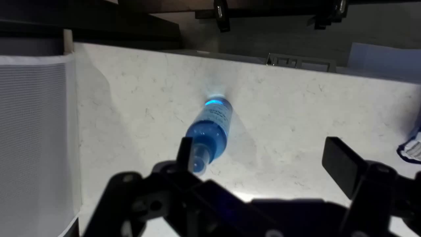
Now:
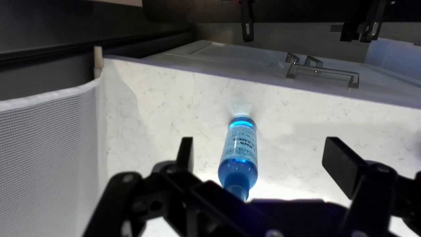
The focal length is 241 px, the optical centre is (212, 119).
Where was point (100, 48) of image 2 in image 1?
[70, 31]
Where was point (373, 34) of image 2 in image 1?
[341, 11]
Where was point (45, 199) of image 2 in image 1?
[0, 182]
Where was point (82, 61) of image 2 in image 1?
[51, 44]
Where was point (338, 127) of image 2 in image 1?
[315, 104]
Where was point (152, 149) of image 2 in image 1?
[126, 139]
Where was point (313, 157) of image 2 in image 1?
[292, 138]
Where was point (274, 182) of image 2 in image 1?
[254, 168]
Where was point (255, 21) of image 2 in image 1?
[229, 10]
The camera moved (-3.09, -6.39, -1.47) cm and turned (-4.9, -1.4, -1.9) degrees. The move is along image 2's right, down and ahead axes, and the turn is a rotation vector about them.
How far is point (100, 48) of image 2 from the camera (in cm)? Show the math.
Same point in image 1: (70, 31)
Lens distortion: small
With the camera's turn undone = (70, 31) rotated by (4.9, 1.4, 1.9) degrees = (76, 4)
Shift in y = 4 - 48 = -44 px
Pixels from centre = 4 - 119 = -115 px
Depth = (focal length * move down - pixels from centre * move ahead) / shift = (241 * (-6.39) - (-115) * (-1.47)) / (-44) = (-1539.99 - 169.05) / (-44) = -1709.04 / (-44) = 38.8 cm
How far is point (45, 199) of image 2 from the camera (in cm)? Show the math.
Same point in image 1: (0, 182)
Lens distortion: small
With the camera's turn undone = (0, 182) rotated by (4.9, 1.4, 1.9) degrees = (12, 153)
Shift in y = 153 - 199 = -46 px
Pixels from centre = 153 - 119 = 34 px
Depth = (focal length * move down - pixels from centre * move ahead) / shift = (241 * (-6.39) - 34 * (-1.47)) / (-46) = (-1539.99 - (-49.98)) / (-46) = -1490.01 / (-46) = 32.4 cm
